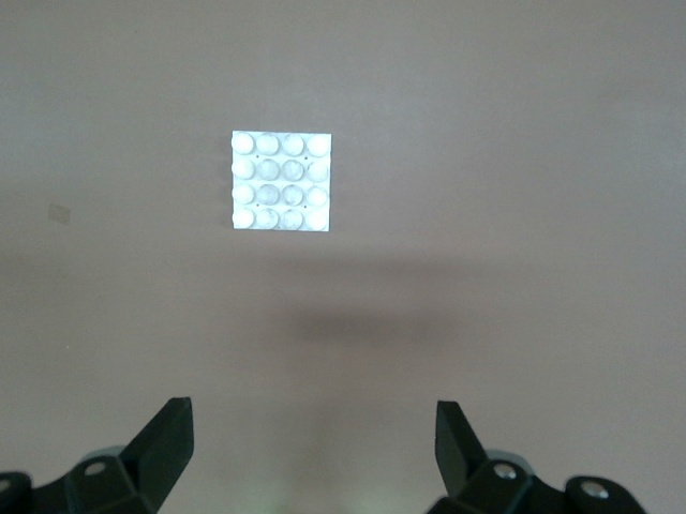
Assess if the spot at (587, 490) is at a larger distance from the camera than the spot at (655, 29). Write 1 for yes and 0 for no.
0

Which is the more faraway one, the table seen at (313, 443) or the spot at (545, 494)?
The table seen at (313, 443)

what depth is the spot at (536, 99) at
~520 millimeters

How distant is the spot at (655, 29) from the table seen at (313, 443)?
~712 millimeters

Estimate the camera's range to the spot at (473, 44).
~509 millimeters

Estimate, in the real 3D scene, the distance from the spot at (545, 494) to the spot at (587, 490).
~10 millimeters

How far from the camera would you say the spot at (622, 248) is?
~555 millimeters

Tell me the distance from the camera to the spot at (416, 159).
~538 millimeters

